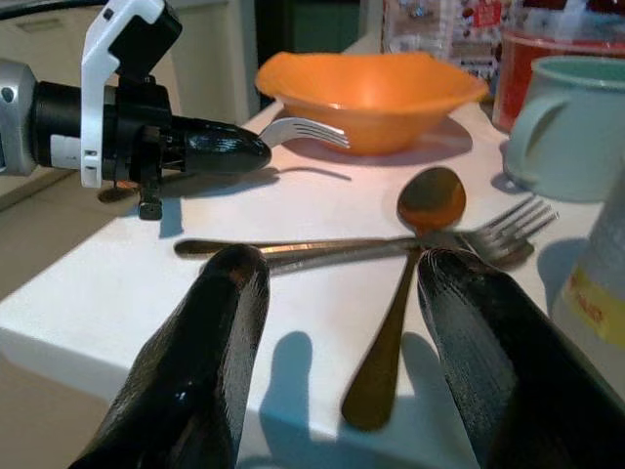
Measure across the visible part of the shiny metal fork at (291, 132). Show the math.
Physical size ≈ 5.6 cm
Opposite edges: (262, 132), (344, 133)
Apparent size = √((344 - 262)² + (133 - 132)²) = 82 px
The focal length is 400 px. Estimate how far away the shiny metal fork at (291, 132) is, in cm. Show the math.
Distance = focal length × physical size / apparent size = 400 × 5.6 / 82 = 27.3 cm
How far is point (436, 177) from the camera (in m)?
0.242
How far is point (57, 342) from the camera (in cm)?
17.0
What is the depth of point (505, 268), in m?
0.204
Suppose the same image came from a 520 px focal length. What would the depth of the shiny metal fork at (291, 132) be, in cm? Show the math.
Distance = focal length × physical size / apparent size = 520 × 5.6 / 82 = 35.5 cm
